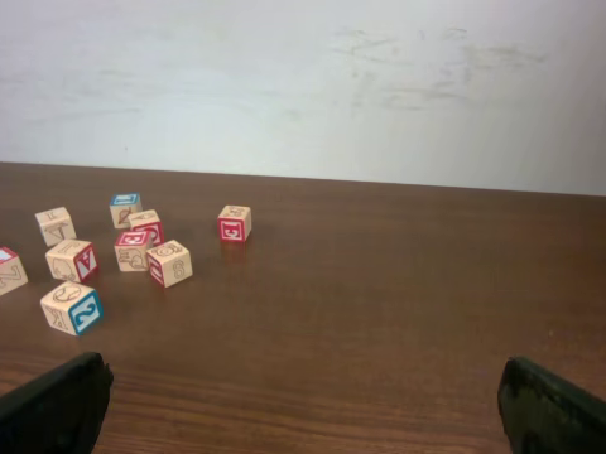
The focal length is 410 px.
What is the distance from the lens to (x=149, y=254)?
0.389 metres

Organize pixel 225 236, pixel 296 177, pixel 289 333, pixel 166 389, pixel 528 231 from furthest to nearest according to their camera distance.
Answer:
pixel 296 177
pixel 528 231
pixel 225 236
pixel 289 333
pixel 166 389

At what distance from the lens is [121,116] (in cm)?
61.2

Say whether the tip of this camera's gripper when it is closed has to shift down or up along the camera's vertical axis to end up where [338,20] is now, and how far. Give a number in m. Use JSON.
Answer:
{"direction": "up", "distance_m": 0.298}

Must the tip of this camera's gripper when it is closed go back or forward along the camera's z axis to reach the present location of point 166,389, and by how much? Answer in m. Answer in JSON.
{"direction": "forward", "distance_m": 0.198}

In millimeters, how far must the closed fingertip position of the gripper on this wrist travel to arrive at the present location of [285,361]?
235

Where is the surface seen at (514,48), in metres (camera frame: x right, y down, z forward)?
(0.268, -0.227, 0.516)

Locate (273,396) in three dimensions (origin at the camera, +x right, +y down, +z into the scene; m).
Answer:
(-0.021, 0.120, 0.290)

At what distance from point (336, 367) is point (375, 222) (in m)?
0.241

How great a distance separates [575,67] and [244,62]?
0.430 metres

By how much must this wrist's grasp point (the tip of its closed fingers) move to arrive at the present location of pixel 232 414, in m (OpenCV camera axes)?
(-0.047, 0.093, 0.182)

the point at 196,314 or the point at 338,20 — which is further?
the point at 338,20

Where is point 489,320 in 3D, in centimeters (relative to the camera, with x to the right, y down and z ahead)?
(16.6, 8.4, 36.4)

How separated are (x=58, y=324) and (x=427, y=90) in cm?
50.4

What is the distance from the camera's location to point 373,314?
0.369 meters

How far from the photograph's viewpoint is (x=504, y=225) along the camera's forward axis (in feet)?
1.708

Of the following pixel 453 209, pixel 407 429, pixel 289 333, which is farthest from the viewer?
pixel 453 209

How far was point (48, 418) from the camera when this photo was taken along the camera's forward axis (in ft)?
0.240

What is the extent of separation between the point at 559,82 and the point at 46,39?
0.699 m

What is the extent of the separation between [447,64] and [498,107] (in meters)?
0.094

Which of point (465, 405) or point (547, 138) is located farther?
point (547, 138)

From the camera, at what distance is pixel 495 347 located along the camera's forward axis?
0.337 m

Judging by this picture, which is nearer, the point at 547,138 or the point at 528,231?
the point at 528,231

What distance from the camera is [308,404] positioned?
0.936ft

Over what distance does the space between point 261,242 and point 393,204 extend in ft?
0.651

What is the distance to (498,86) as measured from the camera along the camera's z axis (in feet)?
1.772

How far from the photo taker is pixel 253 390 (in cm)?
29.5
